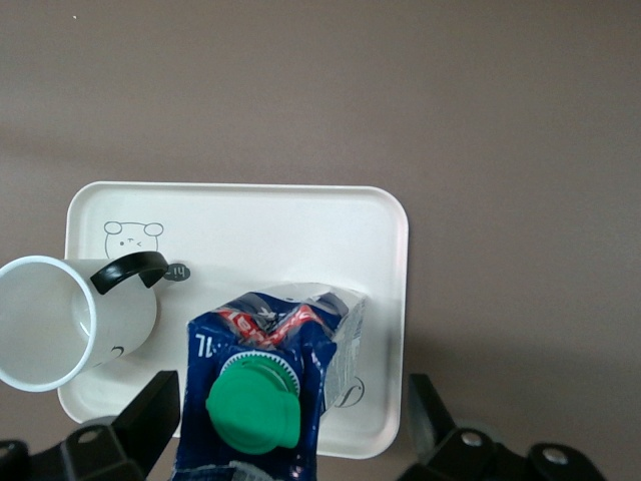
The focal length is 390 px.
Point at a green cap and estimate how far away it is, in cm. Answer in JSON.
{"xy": [253, 409], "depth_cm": 13.2}
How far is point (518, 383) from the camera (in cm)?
30.5
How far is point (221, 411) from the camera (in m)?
0.13
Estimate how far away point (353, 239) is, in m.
0.32
